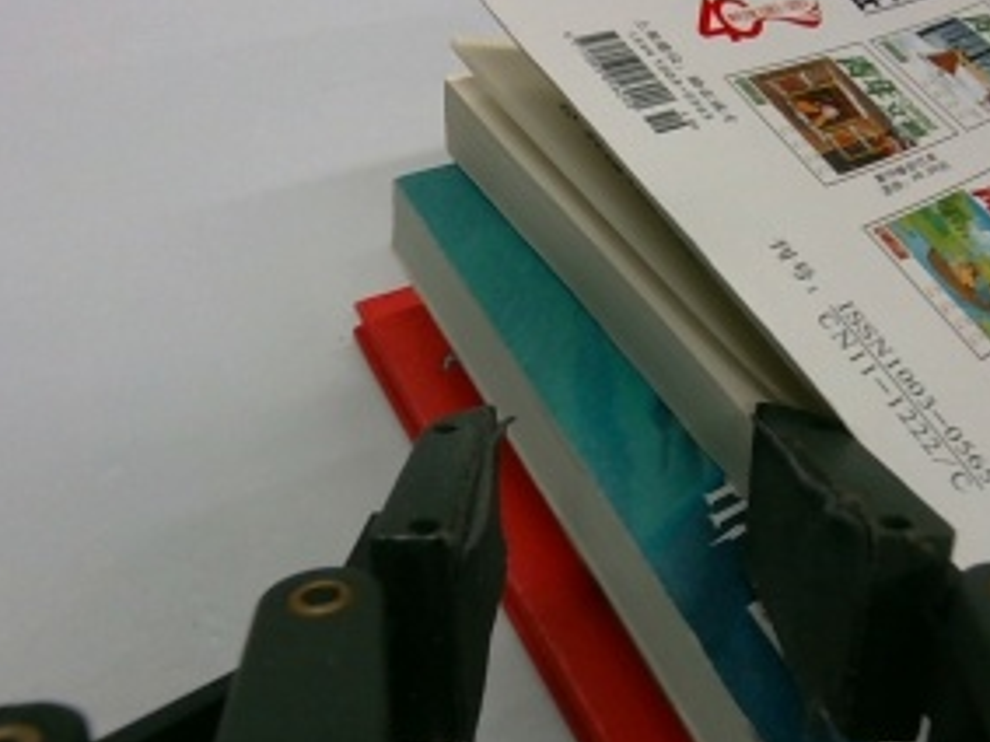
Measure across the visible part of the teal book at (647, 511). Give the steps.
Real size ≈ 2.5 cm
Edges: (583, 553), (715, 468)
Size in the image = √((715 - 583)² + (553 - 468)²) = 157 px
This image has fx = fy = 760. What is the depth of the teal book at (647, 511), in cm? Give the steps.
Distance = focal length · real size / size in the image = 760 · 2.5 / 157 = 12.1 cm
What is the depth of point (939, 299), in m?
0.12
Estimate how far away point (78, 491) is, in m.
0.15
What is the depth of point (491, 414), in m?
0.10
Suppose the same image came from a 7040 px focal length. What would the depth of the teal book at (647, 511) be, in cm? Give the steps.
Distance = focal length · real size / size in the image = 7040 · 2.5 / 157 = 112.1 cm
